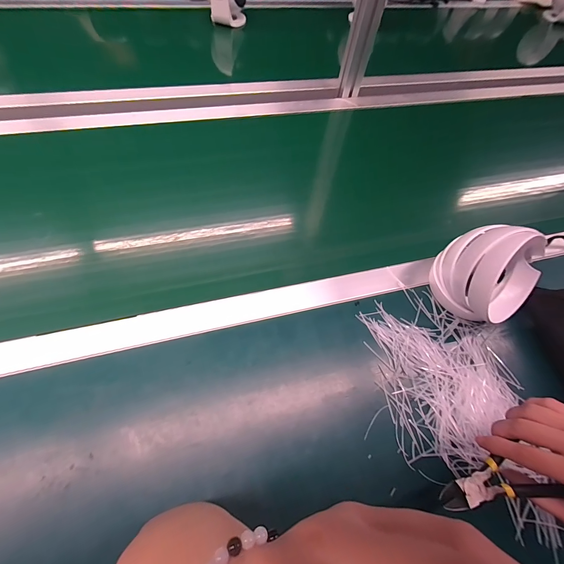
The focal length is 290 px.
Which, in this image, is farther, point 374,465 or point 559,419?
point 374,465

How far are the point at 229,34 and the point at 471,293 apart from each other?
0.93m

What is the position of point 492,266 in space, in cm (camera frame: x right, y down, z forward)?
(23.8, -1.8, 32.8)

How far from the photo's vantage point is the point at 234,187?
1.09 meters

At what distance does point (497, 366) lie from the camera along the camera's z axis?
0.39 meters

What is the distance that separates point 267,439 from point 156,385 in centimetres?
14.1

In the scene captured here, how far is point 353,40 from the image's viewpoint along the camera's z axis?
58.0cm

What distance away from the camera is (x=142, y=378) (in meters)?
0.34

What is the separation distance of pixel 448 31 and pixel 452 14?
0.06 meters

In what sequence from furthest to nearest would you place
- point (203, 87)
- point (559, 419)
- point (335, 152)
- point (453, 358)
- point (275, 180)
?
point (275, 180)
point (335, 152)
point (203, 87)
point (453, 358)
point (559, 419)

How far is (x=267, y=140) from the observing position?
0.92 meters

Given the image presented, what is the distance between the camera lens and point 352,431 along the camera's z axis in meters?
0.33

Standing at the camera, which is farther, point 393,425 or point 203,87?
point 203,87

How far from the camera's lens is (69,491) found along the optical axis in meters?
0.28

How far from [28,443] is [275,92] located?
783 mm

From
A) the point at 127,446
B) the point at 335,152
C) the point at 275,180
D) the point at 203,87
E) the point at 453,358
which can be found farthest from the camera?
the point at 275,180

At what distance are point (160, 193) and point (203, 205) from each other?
0.16m

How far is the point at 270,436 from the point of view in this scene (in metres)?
0.32

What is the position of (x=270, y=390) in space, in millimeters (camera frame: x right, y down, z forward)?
(-14, 129, 345)

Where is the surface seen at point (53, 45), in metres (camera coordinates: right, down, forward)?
(-0.824, -0.852, 1.044)

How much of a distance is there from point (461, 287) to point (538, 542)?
27.5 centimetres

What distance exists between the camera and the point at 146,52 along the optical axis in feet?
3.26

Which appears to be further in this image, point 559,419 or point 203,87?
point 203,87
